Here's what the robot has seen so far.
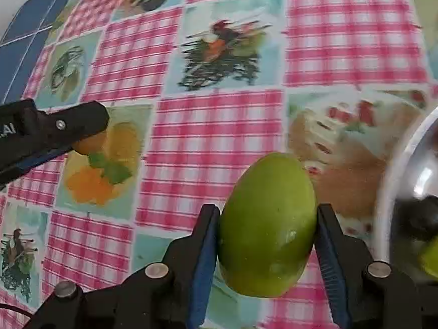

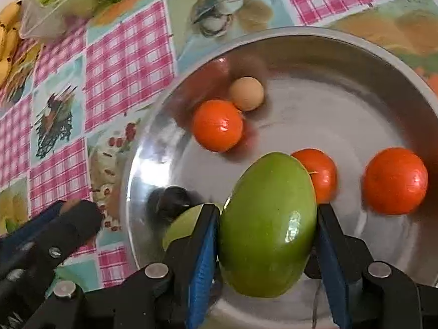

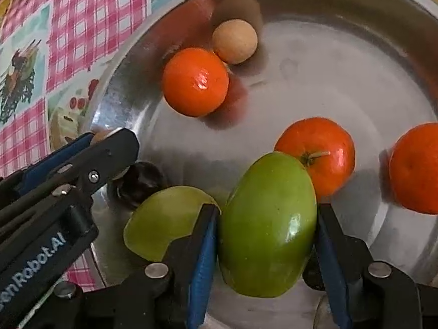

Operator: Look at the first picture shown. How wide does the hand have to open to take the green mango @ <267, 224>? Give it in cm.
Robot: About 3.5 centimeters
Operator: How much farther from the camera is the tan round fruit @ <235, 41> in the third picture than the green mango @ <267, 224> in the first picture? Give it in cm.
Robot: 5.8 centimeters
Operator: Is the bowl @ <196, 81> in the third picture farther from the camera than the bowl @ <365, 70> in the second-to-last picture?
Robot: No
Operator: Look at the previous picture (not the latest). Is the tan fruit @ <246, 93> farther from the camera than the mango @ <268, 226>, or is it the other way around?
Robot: The tan fruit
